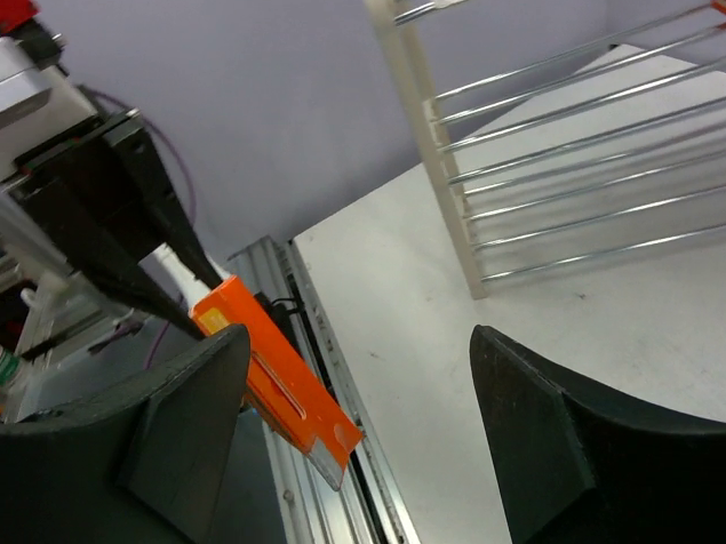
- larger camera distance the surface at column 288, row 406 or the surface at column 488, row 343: the surface at column 288, row 406
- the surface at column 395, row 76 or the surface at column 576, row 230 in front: the surface at column 395, row 76
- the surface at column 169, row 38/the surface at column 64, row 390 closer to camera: the surface at column 169, row 38
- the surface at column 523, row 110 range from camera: 31.6in
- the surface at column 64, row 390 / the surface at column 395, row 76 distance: 31.0in
